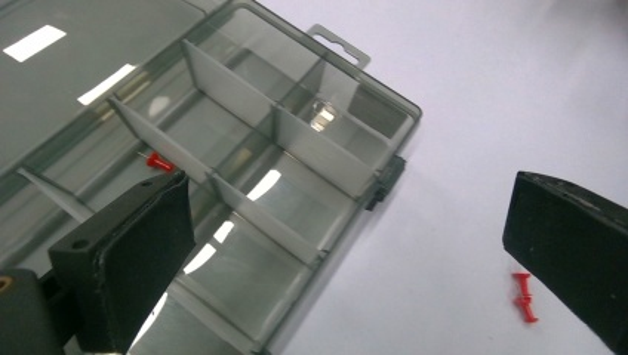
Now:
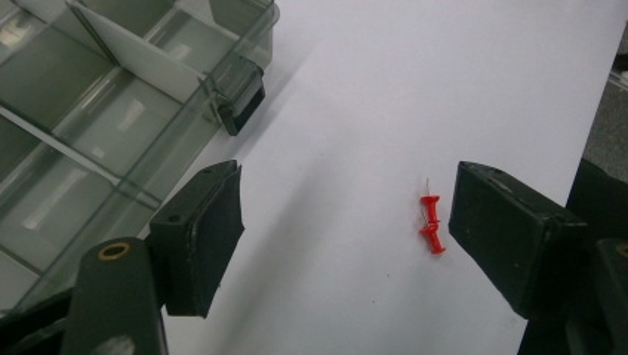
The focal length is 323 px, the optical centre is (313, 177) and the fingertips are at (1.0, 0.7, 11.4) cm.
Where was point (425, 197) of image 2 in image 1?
[518, 273]
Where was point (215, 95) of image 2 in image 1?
[378, 185]
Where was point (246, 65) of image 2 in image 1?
[397, 161]
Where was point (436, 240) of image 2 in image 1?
[529, 311]
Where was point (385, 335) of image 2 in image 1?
out of view
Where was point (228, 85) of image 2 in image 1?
[386, 177]
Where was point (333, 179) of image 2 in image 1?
[442, 251]
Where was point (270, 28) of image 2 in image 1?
[412, 132]
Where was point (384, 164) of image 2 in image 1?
[481, 241]
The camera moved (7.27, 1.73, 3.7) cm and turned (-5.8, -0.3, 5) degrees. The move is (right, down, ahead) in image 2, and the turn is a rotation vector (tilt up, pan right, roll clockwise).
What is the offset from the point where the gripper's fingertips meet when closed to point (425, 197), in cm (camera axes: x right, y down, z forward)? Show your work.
In image 1: (518, 273)
Lens distortion: small
Without the rotation = (518, 273) rotated by (5.8, 0.3, -5) degrees = (522, 221)
Parallax in x = 522 − 425 = 97 px
Pixels from centre = 522 − 313 = 209 px
Depth = (focal length × move right − pixels from centre × move ahead) ÷ parallax = (323 × 7.27 − 209 × 3.7) ÷ 97 = (2348.21 − 773.3) ÷ 97 = 1574.91 ÷ 97 = 16.2 cm
Right of the camera = (x − centre x) × depth ÷ focal length = (425 − 313) × 16.2 ÷ 323 = 5.6 cm
Down from the camera = (y − centre y) × depth ÷ focal length = (197 − 177) × 16.2 ÷ 323 = 1.0 cm
Offset = (right, down, depth) − fingertips = (5.6, 1.0, 16.2) − (1.0, 0.7, 11.4) = (4.6, 0.3, 4.8) cm
Between the fingers? no
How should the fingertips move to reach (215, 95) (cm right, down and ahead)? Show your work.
In image 1: (378, 185)
Lens distortion: small
Without the rotation = (378, 185) rotated by (5.8, 0.3, -5) degrees = (379, 146)
Parallax in x = 379 − 215 = 164 px
Pixels from centre = 379 − 313 = 66 px
Depth = (focal length × move right − pixels from centre × move ahead) ÷ parallax = (323 × 7.27 − 66 × 3.7) ÷ 164 = (2348.21 − 244.2) ÷ 164 = 2104.01 ÷ 164 = 12.8 cm
Right of the camera = (x − centre x) × depth ÷ focal length = (215 − 313) × 12.8 ÷ 323 = -3.9 cm
Down from the camera = (y − centre y) × depth ÷ focal length = (95 − 177) × 12.8 ÷ 323 = -3.2 cm
Offset = (right, down, depth) − fingertips = (-3.9, -3.2, 12.8) − (1.0, 0.7, 11.4) = (-4.9, -3.9, 1.4) cm
Between the fingers? no
